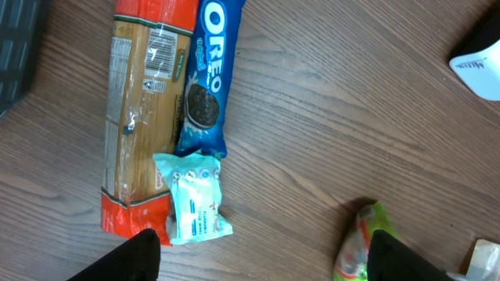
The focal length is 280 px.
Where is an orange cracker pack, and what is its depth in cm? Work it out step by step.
Position in the image: (156, 11)
Opposite edges: (107, 108), (179, 116)
Apparent size = √((179 − 107)² + (116 − 108)²) = 72 px
Physical size ≈ 7.1 cm
Distance = focal length × physical size / apparent size = 280 × 7.1 / 72 = 27.6 cm
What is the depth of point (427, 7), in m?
0.34
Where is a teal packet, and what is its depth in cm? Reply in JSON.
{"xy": [196, 225], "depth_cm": 32.3}
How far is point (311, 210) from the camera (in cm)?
39.0
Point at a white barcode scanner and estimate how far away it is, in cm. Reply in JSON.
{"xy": [493, 62], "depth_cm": 31.6}
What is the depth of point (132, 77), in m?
0.27
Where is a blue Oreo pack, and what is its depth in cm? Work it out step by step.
Position in the image: (205, 39)
Opposite edges: (187, 69), (232, 74)
Apparent size = √((232 − 187)² + (74 − 69)²) = 45 px
Physical size ≈ 4.7 cm
Distance = focal length × physical size / apparent size = 280 × 4.7 / 45 = 29.2 cm
